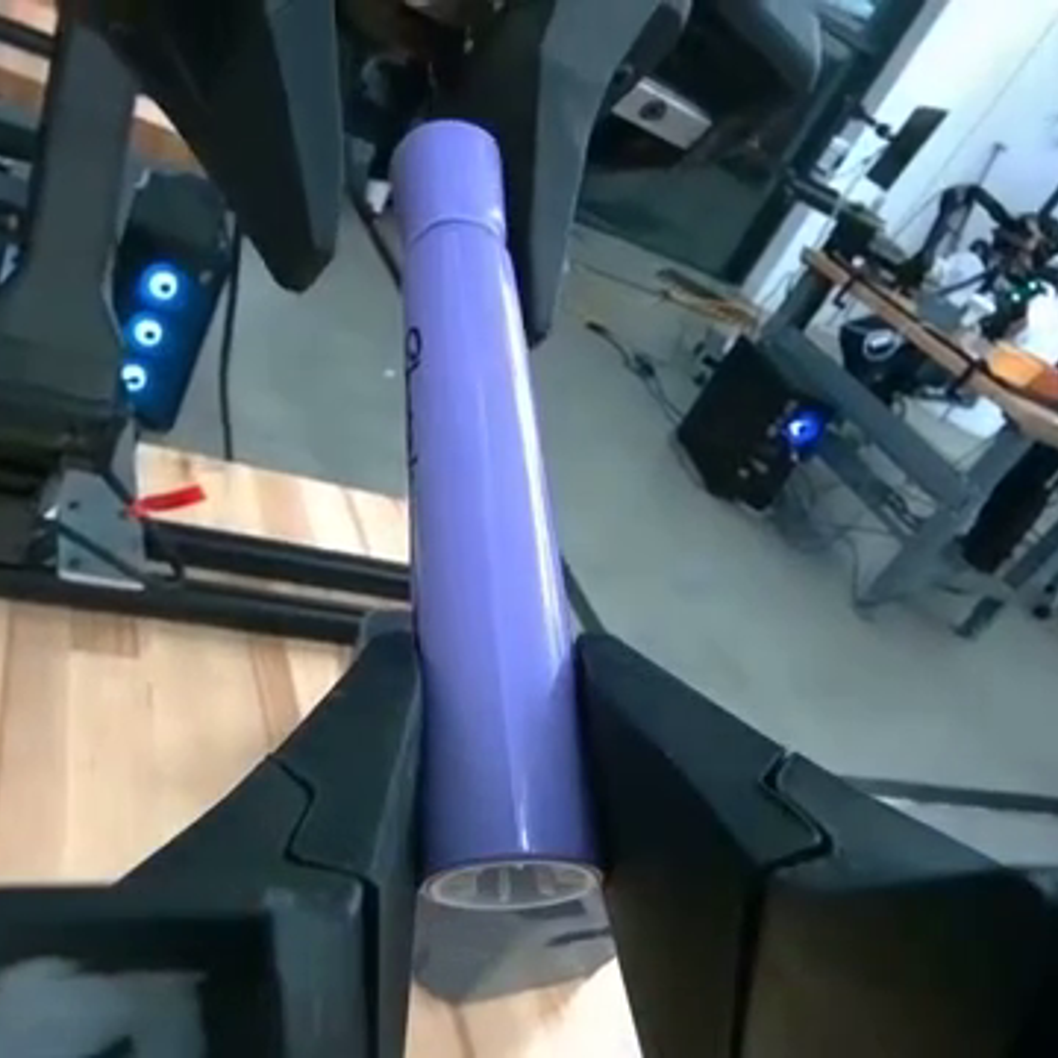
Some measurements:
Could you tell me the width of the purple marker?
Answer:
Approx. 0.6 in.
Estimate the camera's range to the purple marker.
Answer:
Approx. 3.5 in.
